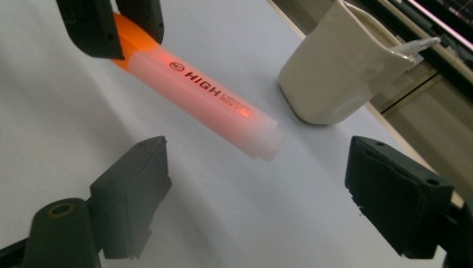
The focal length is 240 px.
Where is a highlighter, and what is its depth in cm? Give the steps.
Location: (201, 96)
Edges: (179, 106), (202, 72)
Apparent size = sqrt((202 - 179)^2 + (106 - 72)^2) = 41 px
True size ≈ 2.1 cm
Distance from the camera = focal length * true size / apparent size = 240 * 2.1 / 41 = 12.3 cm
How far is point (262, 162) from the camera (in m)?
0.212
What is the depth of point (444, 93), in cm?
116.4
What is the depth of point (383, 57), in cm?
20.4
